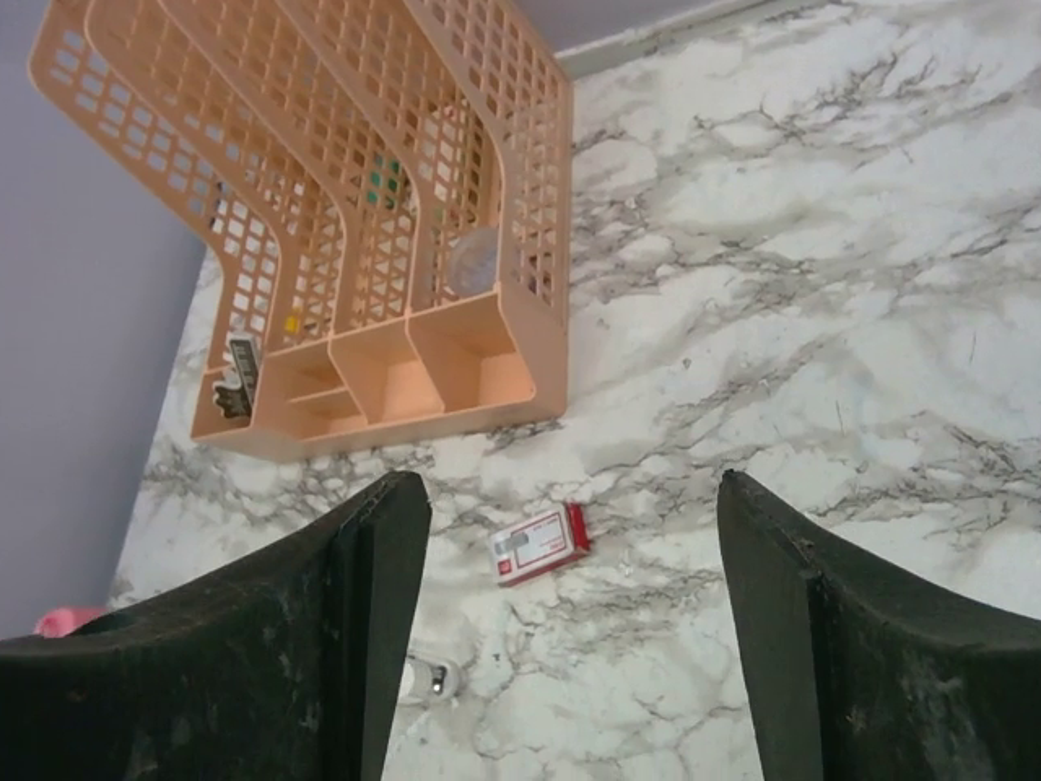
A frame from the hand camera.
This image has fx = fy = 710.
Does the width of the box at (540, 544) exceed 2.8 inches? Nope.
